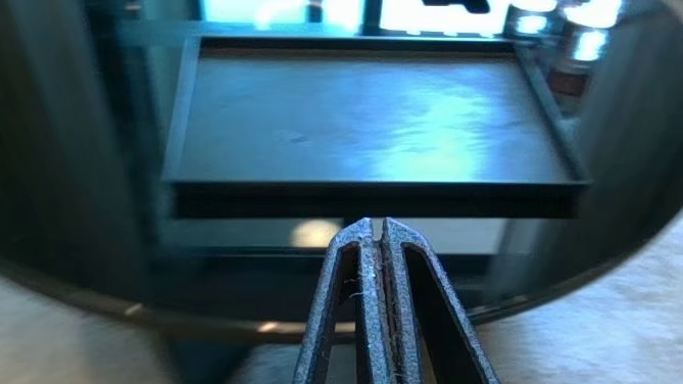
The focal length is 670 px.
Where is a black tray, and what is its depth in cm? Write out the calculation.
Pixel: (381, 124)
Edge pixels: (171, 127), (557, 126)
Apparent size = √((557 - 171)² + (127 - 126)²) = 386 px
Actual size ≈ 36.6 cm
Depth = focal length × actual size / apparent size = 670 × 36.6 / 386 = 63.5 cm
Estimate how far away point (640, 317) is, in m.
1.071
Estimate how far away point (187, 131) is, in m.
0.616
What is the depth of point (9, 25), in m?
0.741
